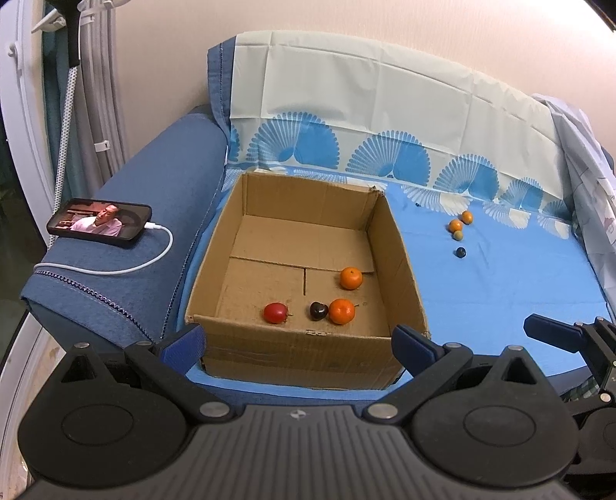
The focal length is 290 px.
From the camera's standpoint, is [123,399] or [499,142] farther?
[499,142]

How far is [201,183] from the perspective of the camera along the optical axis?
1.711ft

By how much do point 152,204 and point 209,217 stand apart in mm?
209

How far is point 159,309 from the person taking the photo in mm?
341

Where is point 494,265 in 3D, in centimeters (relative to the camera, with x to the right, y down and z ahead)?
(48.6, 2.0, 59.9)

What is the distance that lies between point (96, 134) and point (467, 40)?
1.241m

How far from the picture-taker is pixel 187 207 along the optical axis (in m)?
0.454

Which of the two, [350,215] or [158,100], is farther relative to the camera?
[158,100]

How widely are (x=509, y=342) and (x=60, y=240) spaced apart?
77.1 centimetres

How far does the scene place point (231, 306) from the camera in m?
0.418

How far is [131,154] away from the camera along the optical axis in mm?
943

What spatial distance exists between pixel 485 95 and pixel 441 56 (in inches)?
7.72

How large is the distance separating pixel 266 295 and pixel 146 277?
0.189 meters

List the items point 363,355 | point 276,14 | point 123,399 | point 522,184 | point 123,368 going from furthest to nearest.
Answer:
1. point 522,184
2. point 276,14
3. point 363,355
4. point 123,368
5. point 123,399

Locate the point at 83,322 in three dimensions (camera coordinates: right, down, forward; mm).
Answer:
(-228, 68, 232)

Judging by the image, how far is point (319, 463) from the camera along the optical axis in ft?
0.143

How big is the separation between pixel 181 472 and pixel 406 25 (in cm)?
104.2

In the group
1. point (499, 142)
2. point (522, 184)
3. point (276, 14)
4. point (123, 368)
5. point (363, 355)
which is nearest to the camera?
point (123, 368)

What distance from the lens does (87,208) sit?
1.054ft

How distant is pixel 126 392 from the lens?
59mm

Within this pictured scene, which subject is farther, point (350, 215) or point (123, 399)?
point (350, 215)

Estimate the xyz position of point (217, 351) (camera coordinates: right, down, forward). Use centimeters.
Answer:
(-9.8, 11.1, 31.4)

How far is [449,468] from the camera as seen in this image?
3.8 cm
